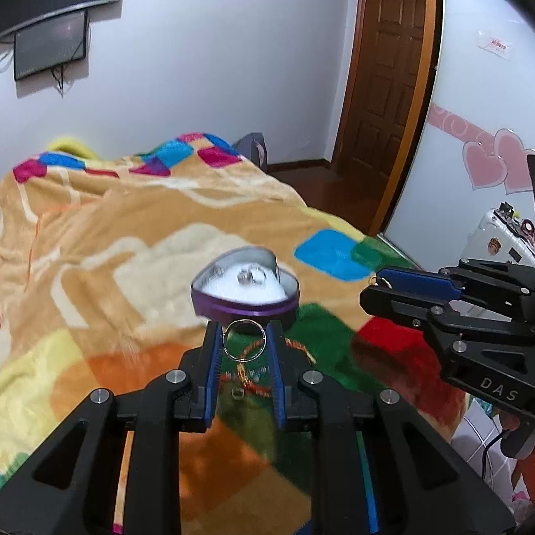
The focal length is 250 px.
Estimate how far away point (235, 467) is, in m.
0.126
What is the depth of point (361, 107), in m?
1.536
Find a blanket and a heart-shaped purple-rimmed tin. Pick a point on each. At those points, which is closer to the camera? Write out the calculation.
Blanket: at (97, 250), depth ≈ 29.0 cm
Heart-shaped purple-rimmed tin: at (223, 311), depth ≈ 21.4 cm
Compare the depths: 21.4 < 29.0
Answer: heart-shaped purple-rimmed tin
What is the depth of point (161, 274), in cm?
28.2
